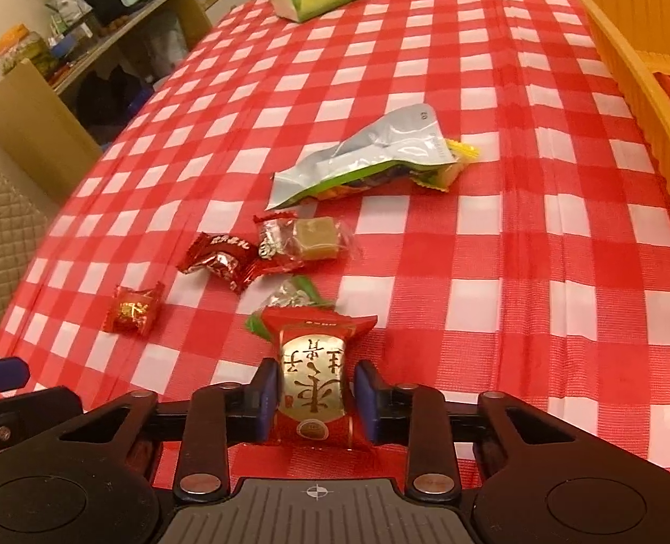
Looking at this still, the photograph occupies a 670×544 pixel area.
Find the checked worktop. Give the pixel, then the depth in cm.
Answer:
(504, 246), 18.8 cm

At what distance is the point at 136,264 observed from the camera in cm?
26.7

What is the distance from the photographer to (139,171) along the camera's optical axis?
1.154 feet

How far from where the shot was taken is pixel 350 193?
0.235 metres

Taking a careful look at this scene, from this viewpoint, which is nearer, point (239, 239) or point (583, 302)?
point (583, 302)

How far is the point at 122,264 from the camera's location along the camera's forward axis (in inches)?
10.81

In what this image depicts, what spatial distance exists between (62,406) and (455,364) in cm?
16.4

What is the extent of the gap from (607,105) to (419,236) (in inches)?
7.19

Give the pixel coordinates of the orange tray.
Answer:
(659, 129)

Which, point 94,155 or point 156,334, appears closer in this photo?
point 156,334

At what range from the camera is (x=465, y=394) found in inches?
6.13

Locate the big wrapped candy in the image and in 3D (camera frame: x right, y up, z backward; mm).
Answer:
[312,387], at (-7, -39, -132)

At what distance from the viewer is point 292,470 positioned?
0.160 m

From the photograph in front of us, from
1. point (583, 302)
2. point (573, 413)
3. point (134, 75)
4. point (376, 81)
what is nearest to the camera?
point (573, 413)

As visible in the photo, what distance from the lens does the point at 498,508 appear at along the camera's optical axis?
0.162ft

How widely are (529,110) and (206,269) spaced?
0.236m

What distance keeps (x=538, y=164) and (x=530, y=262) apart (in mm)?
69

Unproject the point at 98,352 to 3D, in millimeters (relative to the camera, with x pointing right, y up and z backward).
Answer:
(-160, -55, -233)

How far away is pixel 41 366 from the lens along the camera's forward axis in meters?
0.246

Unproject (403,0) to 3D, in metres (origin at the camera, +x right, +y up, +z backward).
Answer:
(0.089, 0.335, -0.406)
